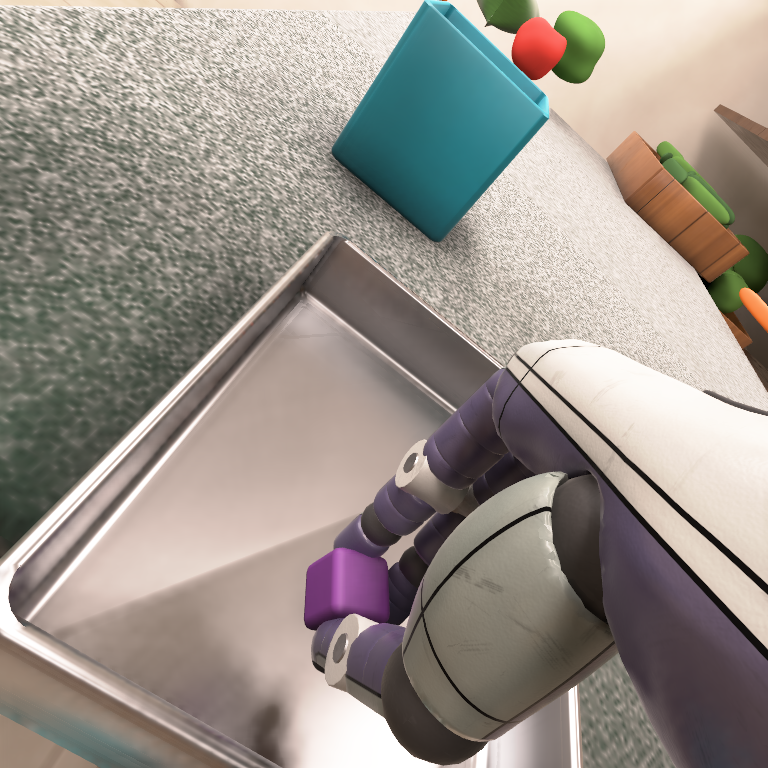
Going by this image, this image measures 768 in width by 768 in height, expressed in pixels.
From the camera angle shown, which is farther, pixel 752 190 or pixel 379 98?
pixel 752 190

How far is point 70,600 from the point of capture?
15.6 centimetres

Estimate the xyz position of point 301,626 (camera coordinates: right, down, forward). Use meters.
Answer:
(-0.030, 0.087, 0.193)

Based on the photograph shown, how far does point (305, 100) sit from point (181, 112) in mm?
189

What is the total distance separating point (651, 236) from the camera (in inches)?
58.38

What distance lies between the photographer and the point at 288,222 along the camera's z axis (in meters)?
0.366

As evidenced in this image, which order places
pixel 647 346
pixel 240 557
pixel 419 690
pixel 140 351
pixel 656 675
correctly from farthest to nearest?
pixel 647 346 > pixel 140 351 > pixel 240 557 > pixel 419 690 > pixel 656 675

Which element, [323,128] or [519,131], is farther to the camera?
[323,128]

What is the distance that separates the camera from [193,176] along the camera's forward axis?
0.330 metres

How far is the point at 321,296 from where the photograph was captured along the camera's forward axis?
0.316 meters

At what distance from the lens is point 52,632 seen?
149mm

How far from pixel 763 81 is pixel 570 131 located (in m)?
0.998

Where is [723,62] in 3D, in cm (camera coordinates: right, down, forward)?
(137.3, -130.0, 216.7)

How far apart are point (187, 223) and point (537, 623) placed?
0.941 ft

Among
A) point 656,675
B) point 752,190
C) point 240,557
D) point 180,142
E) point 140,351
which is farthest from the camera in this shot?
point 752,190

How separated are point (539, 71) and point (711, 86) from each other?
135.2cm

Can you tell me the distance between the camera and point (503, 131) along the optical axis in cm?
43.2

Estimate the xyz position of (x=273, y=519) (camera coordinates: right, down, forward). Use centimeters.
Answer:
(-4.4, 5.4, 21.3)

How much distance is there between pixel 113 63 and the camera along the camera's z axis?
0.353m

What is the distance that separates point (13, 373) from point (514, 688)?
193mm

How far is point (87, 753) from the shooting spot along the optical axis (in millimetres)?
135

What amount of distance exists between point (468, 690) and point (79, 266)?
0.234 metres

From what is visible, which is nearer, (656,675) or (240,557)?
(656,675)
